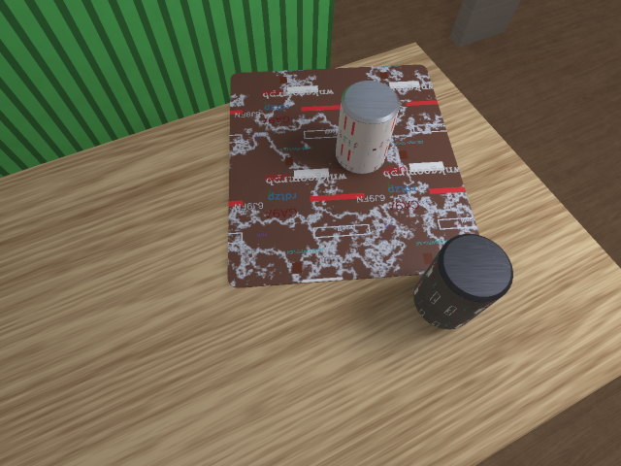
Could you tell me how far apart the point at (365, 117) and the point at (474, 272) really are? 22 cm
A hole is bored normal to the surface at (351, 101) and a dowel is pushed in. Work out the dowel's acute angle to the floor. 89 deg
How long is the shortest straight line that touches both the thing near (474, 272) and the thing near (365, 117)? 17 cm
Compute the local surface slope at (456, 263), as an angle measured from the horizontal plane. 0 deg
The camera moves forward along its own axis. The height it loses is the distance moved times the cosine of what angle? 28 deg
